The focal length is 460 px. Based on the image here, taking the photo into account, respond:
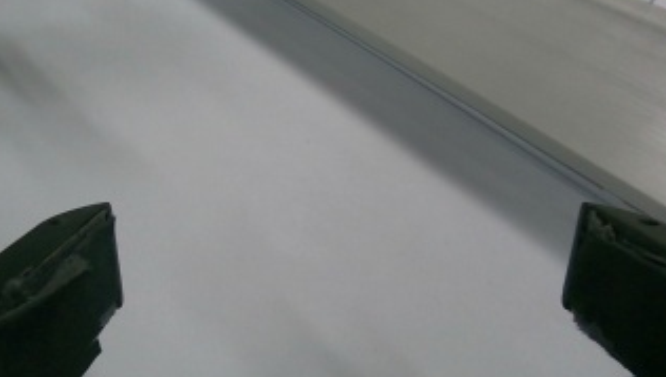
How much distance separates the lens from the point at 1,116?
0.777 feet

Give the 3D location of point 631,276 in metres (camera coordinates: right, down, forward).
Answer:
(0.047, 0.014, 0.076)

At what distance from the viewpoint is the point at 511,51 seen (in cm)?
26.8

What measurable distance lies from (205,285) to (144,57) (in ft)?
0.53

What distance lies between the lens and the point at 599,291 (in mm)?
82

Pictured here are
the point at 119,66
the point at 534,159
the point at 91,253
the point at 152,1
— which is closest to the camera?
the point at 91,253

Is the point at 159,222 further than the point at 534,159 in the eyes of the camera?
No

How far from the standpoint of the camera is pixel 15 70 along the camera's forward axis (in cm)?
26.0

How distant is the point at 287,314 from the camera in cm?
18.2

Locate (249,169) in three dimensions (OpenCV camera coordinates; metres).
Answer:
(-0.042, -0.009, 0.225)

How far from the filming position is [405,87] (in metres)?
0.27

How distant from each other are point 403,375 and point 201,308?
0.08 meters

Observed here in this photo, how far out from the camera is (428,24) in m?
0.28

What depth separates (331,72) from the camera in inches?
10.74

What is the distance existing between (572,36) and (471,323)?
0.629 ft

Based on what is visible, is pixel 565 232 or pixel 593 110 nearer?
pixel 565 232

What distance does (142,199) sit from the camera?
8.30 inches

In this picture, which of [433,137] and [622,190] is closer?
[622,190]

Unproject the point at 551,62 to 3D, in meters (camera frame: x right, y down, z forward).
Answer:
(0.121, -0.070, 0.264)

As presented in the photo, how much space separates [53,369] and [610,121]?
0.26 meters

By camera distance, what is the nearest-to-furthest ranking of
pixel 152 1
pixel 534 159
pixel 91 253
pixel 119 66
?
pixel 91 253
pixel 534 159
pixel 119 66
pixel 152 1

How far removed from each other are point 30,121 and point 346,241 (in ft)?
0.60
